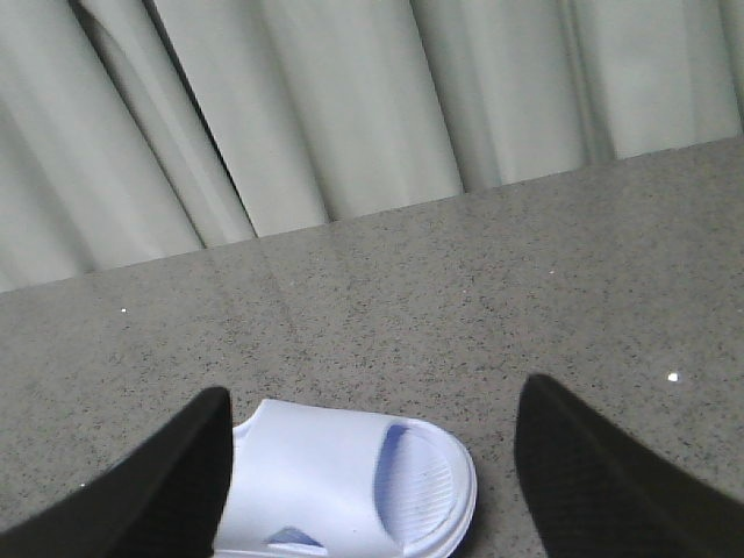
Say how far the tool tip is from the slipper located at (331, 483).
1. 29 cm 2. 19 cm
2. 19 cm

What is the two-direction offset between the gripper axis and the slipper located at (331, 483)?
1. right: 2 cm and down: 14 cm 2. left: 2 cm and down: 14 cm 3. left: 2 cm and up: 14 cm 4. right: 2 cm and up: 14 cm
2. left: 2 cm and down: 14 cm

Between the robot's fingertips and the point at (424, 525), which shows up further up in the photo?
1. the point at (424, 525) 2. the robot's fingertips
2. the robot's fingertips

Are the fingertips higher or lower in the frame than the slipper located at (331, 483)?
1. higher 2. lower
1. higher

